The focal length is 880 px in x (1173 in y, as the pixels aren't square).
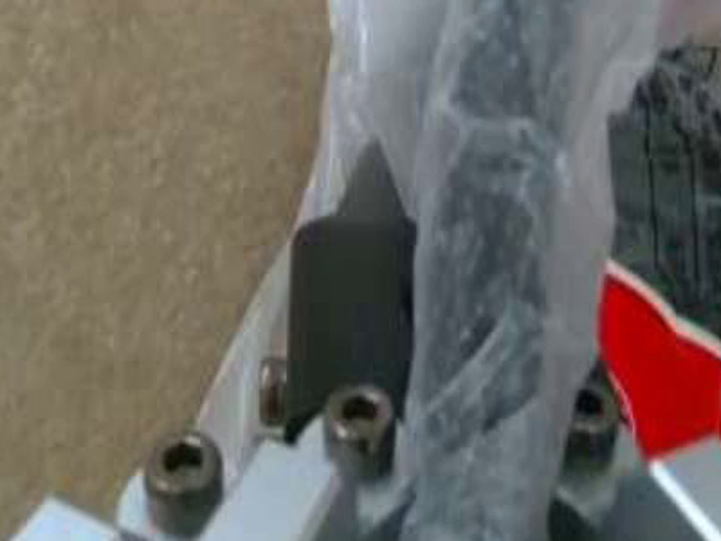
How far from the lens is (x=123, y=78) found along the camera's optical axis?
40.6 centimetres

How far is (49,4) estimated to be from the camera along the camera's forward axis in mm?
401

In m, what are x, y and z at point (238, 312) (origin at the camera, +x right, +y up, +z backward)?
(-0.056, -0.014, -0.403)

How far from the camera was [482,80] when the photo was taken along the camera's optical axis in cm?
9.9

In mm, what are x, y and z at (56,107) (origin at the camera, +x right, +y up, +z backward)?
(-139, 56, -393)

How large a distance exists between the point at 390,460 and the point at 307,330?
0.90 inches

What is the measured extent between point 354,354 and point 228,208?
301 millimetres

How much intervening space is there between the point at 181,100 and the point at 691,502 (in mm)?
355

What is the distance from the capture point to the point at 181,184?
40.5 cm

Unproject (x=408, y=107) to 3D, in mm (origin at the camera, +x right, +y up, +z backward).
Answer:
(7, 18, -131)

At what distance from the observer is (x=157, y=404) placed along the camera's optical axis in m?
0.383

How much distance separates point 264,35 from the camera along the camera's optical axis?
43.5cm

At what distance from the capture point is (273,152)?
424 millimetres

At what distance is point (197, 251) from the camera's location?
0.401 meters

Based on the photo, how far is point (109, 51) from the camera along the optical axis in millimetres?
406
